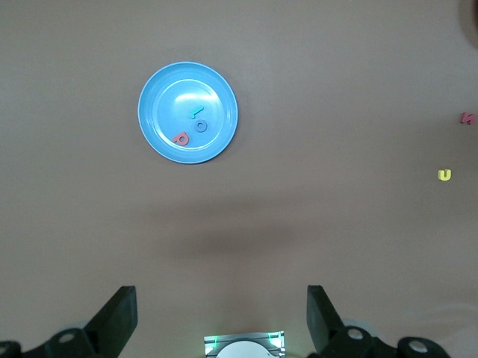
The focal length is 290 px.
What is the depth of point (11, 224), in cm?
63.1
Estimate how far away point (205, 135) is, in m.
0.600
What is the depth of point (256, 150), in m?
0.614
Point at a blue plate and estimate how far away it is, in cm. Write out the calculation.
Pixel: (188, 104)
Edge pixels: (188, 62), (188, 162)
Size in pixels = 162 - 62 = 100 px
Actual size ≈ 19.7 cm
Depth = focal length * actual size / size in pixels = 290 * 19.7 / 100 = 57.1 cm
